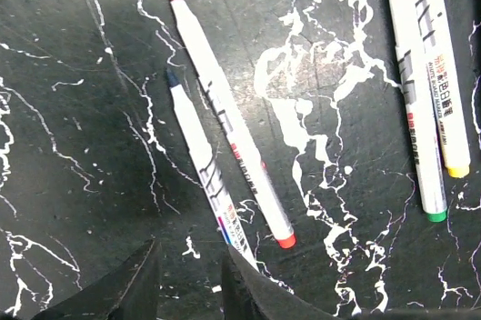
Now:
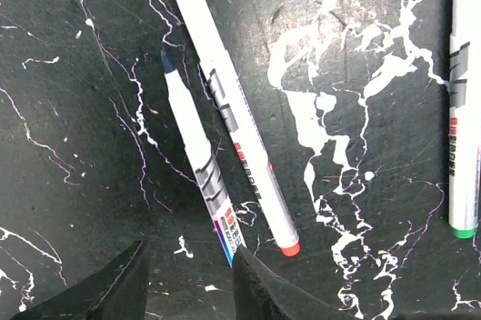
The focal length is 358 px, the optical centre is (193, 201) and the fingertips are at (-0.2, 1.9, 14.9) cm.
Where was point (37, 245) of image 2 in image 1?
[57, 254]
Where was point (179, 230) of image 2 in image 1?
[186, 230]
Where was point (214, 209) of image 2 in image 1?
[217, 205]
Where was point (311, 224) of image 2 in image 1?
[303, 218]
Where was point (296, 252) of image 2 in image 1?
[291, 245]
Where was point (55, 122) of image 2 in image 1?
[77, 135]
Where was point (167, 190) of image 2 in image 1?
[175, 193]
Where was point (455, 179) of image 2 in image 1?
[420, 167]
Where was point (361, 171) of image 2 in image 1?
[341, 166]
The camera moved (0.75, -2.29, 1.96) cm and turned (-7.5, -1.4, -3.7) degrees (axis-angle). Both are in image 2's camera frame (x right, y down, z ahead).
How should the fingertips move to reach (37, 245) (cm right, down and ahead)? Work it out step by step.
In image 1: (57, 254)
Lens distortion: small
Without the rotation = (57, 254) rotated by (7.5, 1.4, 3.7) degrees = (67, 198)
Disparity in y = 198 − 245 = -47 px
Pixels from centre = 198 − 201 = -3 px
Depth = (focal length × move down − pixels from centre × move ahead) ÷ disparity = (358 × (-2.29) − (-3) × 1.96) ÷ (-47) = (-819.82 − (-5.88)) ÷ (-47) = -813.94 ÷ (-47) = 17.3 cm
Right of the camera = (x − centre x) × depth ÷ focal length = (37 − 193) × 17.3 ÷ 358 = -7.5 cm
Down from the camera = (y − centre y) × depth ÷ focal length = (245 − 201) × 17.3 ÷ 358 = 2.1 cm
From the fingertips = (right, down, depth) − fingertips = (-7.5, 2.1, 17.3) − (-0.2, 1.9, 14.9) = (-7.3, 0.2, 2.4) cm
Would closing now pinch that exact spot? no
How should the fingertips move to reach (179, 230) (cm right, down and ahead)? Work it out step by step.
In image 1: (186, 230)
Lens distortion: small
Without the rotation = (186, 230) rotated by (7.5, 1.4, 3.7) degrees = (194, 183)
Disparity in y = 183 − 230 = -47 px
Pixels from centre = 183 − 201 = -18 px
Depth = (focal length × move down − pixels from centre × move ahead) ÷ disparity = (358 × (-2.29) − (-18) × 1.96) ÷ (-47) = (-819.82 − (-35.28)) ÷ (-47) = -784.54 ÷ (-47) = 16.7 cm
Right of the camera = (x − centre x) × depth ÷ focal length = (179 − 193) × 16.7 ÷ 358 = -0.7 cm
Down from the camera = (y − centre y) × depth ÷ focal length = (230 − 201) × 16.7 ÷ 358 = 1.4 cm
From the fingertips = (right, down, depth) − fingertips = (-0.7, 1.4, 16.7) − (-0.2, 1.9, 14.9) = (-0.5, -0.5, 1.8) cm
Would closing now pinch that exact spot? no
